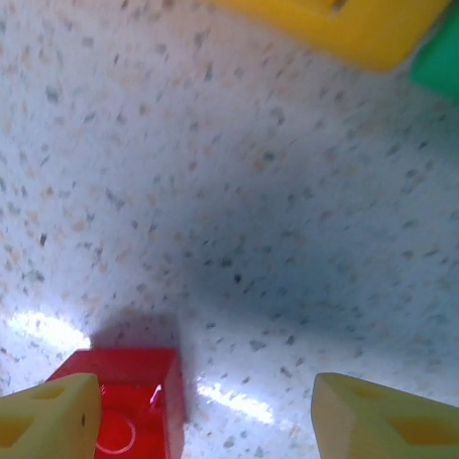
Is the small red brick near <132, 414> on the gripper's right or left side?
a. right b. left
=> b. left
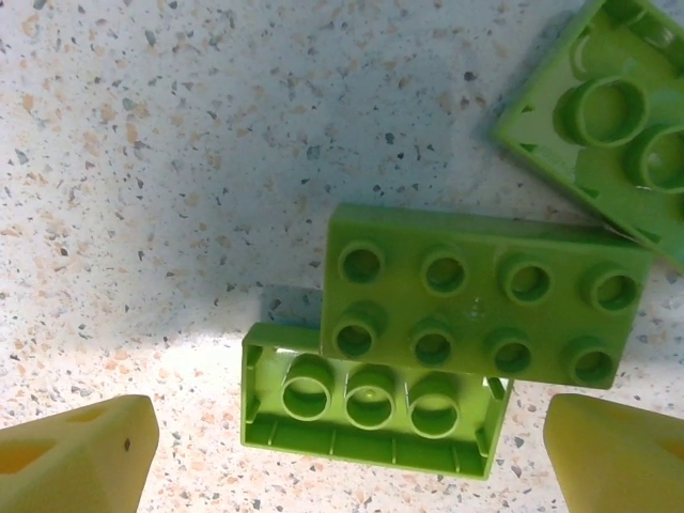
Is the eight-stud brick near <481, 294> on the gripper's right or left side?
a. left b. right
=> b. right
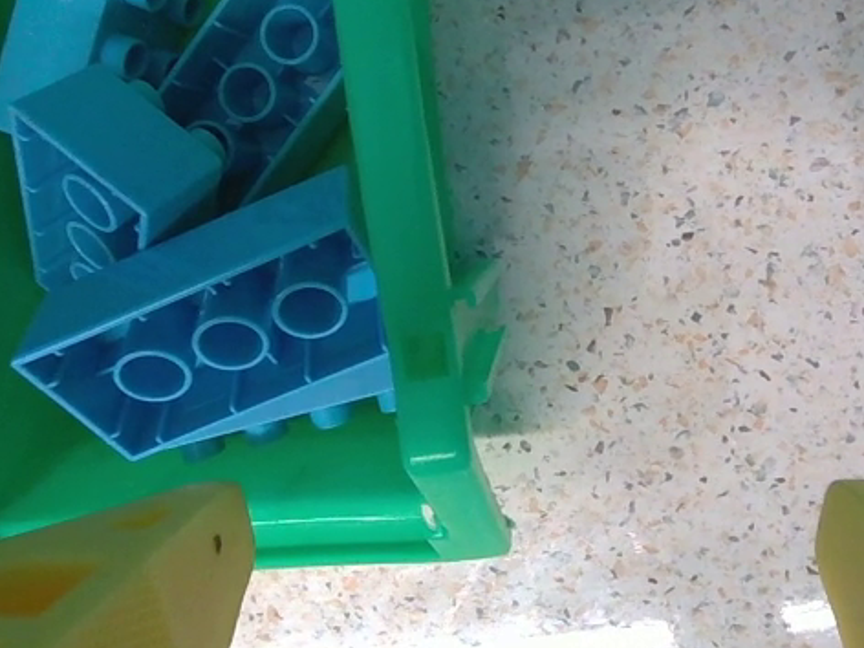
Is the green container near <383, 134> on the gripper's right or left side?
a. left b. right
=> a. left
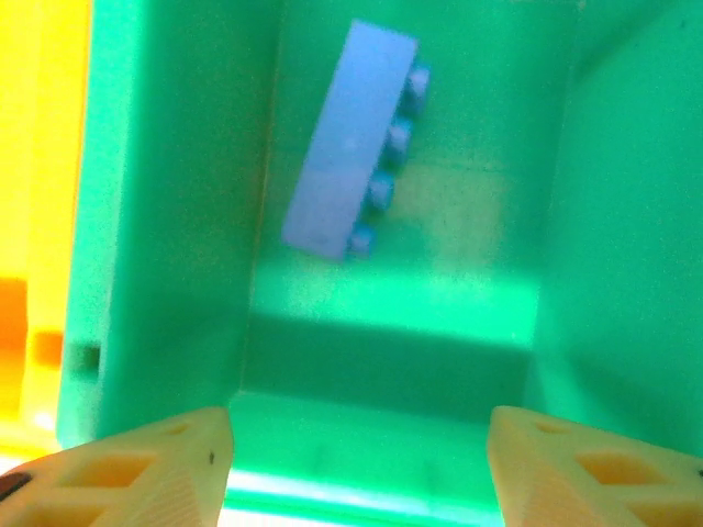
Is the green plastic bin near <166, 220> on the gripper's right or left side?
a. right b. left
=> b. left
